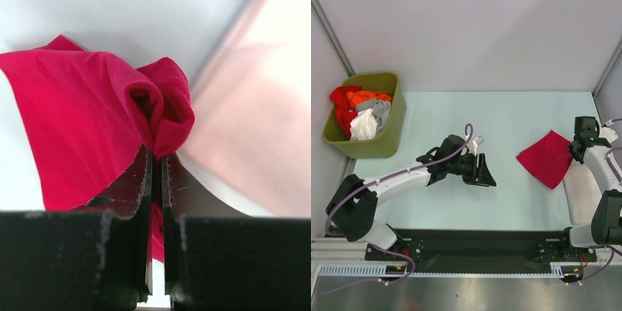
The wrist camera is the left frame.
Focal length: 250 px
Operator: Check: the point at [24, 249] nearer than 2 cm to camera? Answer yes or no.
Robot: No
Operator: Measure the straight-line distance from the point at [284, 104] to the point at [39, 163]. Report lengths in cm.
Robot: 28.4 cm
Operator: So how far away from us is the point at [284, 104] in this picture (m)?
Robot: 0.223 m
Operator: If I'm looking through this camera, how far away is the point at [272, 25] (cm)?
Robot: 21.7 cm
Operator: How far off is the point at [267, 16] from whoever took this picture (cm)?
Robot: 21.8 cm
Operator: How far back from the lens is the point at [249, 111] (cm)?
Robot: 23.3 cm
